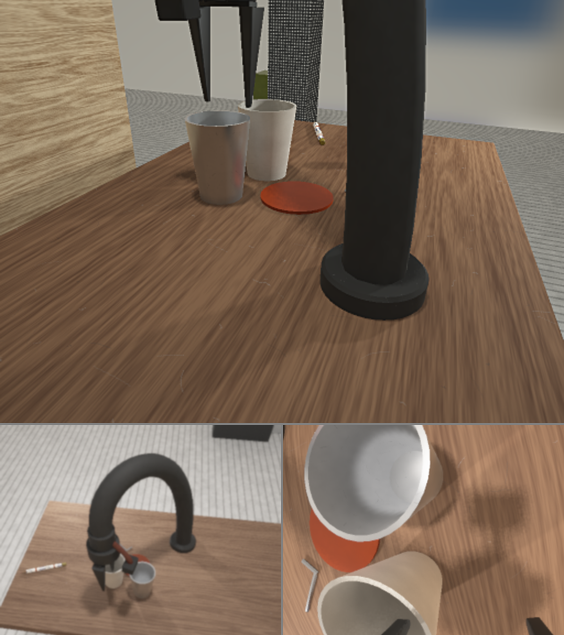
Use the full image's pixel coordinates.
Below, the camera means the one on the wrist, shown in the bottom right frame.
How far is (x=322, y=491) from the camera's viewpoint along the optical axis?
126 mm

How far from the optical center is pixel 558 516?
6.80 inches

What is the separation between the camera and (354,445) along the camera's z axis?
141 mm

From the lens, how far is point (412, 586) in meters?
0.131

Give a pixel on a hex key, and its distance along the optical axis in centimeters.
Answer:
[312, 584], 25.0 centimeters

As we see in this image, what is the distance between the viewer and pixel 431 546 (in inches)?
8.14

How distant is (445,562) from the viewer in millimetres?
206

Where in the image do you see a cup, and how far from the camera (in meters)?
(377, 609), 0.188 meters
